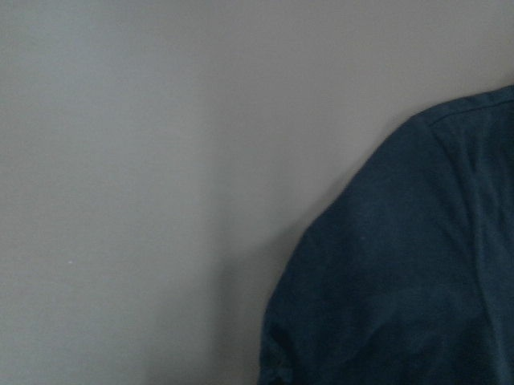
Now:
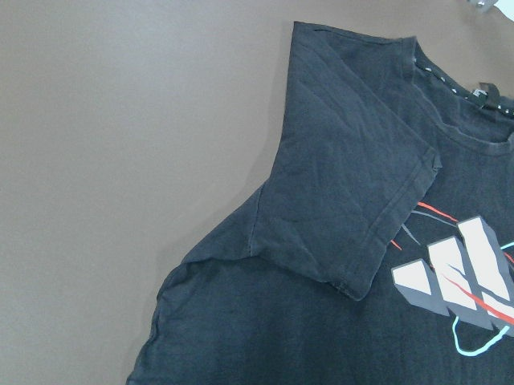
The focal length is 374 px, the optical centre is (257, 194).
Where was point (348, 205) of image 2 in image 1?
out of view
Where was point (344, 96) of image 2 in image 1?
out of view
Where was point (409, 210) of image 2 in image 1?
out of view
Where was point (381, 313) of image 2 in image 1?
out of view
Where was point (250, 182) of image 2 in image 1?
out of view
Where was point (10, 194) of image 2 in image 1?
out of view
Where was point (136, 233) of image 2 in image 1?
out of view
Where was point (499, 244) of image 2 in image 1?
out of view
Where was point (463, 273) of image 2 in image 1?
out of view
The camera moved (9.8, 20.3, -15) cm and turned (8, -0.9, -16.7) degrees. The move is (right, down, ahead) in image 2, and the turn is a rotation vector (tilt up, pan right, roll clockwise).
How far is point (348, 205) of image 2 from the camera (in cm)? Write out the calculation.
Match in image 1: out of view, so can't triangulate
Depth by eye ~ 32.7 cm
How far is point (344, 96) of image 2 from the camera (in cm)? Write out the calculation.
Match in image 1: out of view, so can't triangulate
Depth by eye ~ 36.8 cm
